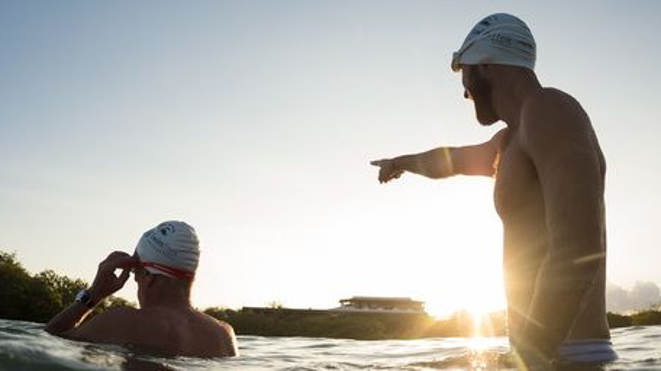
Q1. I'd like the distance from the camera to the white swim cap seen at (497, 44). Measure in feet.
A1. approx. 6.3 feet

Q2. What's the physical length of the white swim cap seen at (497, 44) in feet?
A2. approx. 0.7 feet

